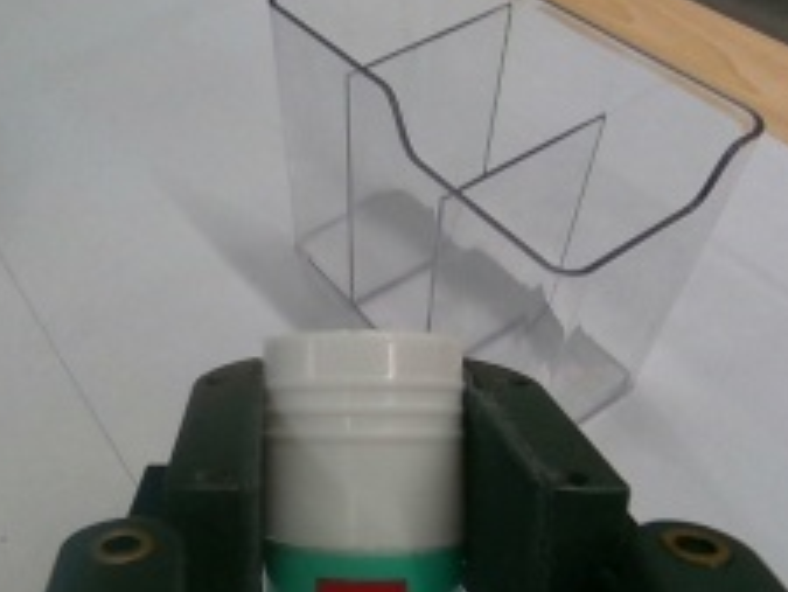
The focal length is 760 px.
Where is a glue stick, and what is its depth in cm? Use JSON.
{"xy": [362, 425], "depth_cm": 8.9}
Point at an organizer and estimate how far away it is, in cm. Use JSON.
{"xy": [471, 215], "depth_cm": 19.0}
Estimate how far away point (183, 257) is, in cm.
30.7
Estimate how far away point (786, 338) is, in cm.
26.4
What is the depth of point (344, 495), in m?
0.088
